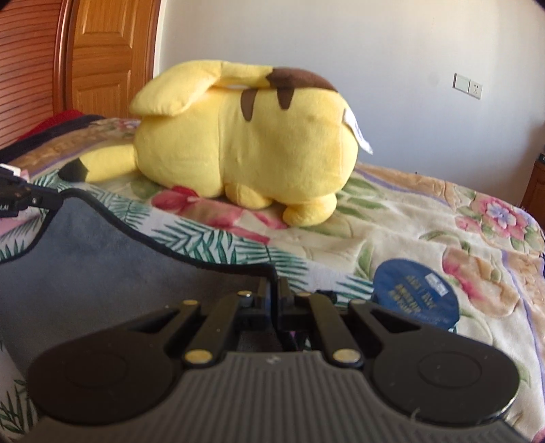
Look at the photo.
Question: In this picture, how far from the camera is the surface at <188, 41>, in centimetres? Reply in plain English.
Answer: Estimated at 123.6 cm.

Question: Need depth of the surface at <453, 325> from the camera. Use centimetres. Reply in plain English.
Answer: About 11.7 cm from the camera.

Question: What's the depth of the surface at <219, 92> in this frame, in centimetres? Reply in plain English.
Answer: 34.9 cm or so.

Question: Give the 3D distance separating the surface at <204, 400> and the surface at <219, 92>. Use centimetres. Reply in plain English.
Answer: Best guess: 39.6 cm.

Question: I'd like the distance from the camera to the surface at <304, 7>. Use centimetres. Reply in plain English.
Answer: Close to 95.0 cm.

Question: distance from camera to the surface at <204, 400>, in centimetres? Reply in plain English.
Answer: The surface at <204, 400> sits about 4.1 cm away.

